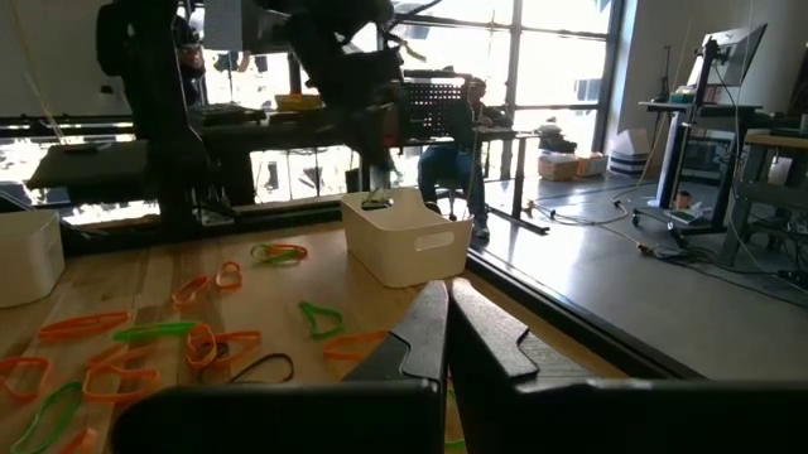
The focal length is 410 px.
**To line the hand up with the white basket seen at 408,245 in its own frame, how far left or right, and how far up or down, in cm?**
1.6 centimetres left; 14.0 centimetres down

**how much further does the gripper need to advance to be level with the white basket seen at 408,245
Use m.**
0.367 metres

